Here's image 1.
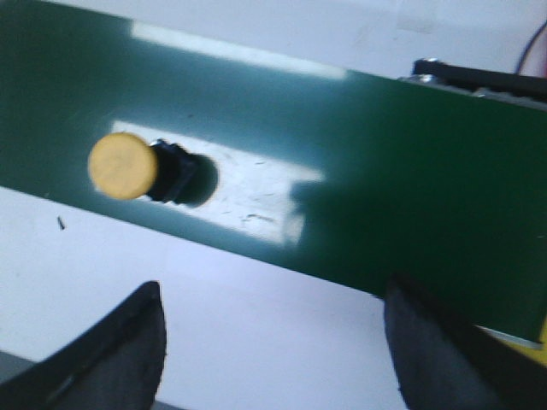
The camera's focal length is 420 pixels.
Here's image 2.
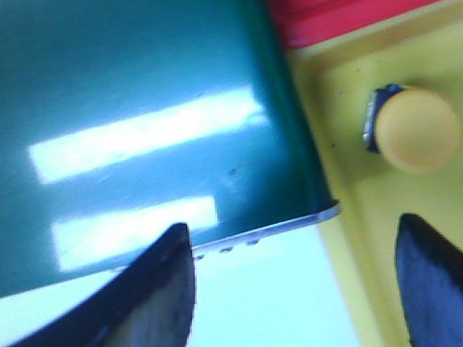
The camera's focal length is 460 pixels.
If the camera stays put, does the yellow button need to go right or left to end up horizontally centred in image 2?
Left
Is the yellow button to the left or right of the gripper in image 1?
Left
